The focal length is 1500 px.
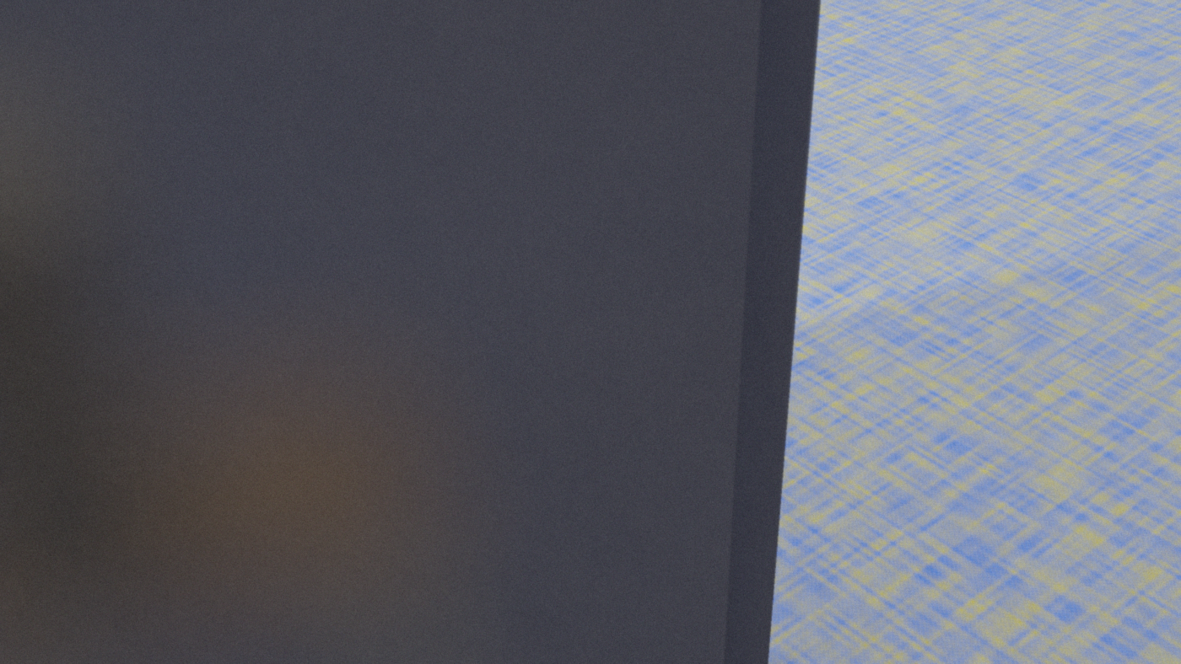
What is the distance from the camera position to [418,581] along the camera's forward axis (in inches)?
8.11

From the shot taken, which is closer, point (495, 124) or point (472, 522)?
point (495, 124)

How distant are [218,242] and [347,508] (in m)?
0.042

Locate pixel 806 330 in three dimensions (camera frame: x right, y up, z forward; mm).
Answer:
(123, 1, 849)

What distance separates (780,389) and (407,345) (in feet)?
0.169

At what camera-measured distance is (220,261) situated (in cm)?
17.9

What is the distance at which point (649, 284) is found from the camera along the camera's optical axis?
0.176 metres

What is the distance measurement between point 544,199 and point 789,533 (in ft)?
1.825

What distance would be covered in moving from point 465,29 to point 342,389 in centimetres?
5.2

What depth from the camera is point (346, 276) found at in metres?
0.179

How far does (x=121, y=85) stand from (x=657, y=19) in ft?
0.198

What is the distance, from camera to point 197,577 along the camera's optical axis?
0.208 m

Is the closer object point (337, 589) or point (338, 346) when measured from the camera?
point (338, 346)

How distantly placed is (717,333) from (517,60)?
42mm

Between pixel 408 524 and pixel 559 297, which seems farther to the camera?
pixel 408 524

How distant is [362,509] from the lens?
0.199 meters

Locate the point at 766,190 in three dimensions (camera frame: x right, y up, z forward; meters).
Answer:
(0.022, 0.018, 0.184)

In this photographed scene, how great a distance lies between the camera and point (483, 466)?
194 millimetres

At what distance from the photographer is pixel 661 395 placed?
185 mm

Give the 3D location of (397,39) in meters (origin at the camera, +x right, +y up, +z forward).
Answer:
(-0.021, 0.032, 0.161)

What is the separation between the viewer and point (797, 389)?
80.2 cm
